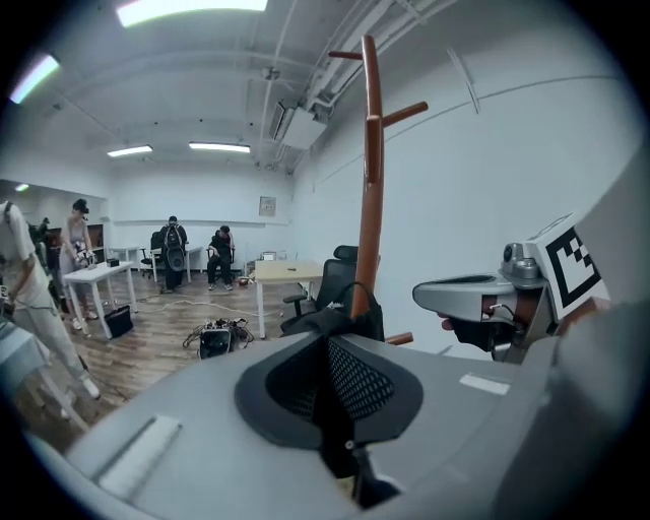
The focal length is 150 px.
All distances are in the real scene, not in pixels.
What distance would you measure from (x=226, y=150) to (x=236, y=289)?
11.034 feet

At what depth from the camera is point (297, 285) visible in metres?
3.54

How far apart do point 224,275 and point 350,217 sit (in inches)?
117.10

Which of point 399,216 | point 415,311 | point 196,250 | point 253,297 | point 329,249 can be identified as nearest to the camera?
point 415,311

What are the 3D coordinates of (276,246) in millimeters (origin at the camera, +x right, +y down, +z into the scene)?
(-1487, -383, 4511)

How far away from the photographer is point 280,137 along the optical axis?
2.23 metres

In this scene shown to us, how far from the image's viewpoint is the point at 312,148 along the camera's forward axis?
287.7cm

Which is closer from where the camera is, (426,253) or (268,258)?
(426,253)

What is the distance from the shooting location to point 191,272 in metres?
3.46

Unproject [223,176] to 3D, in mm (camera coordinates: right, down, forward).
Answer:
(-2772, -2257, 3426)

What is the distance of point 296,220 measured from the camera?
3.80 metres

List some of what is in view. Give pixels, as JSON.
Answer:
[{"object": "thin strap", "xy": [355, 297]}]

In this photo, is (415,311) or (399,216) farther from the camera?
(399,216)

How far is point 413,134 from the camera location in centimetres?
90.8

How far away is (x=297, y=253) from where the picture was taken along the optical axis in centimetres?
367.6

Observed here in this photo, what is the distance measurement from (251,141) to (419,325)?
4.32m

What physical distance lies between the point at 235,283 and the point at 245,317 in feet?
5.14

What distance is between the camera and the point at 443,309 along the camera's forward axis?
0.13 m
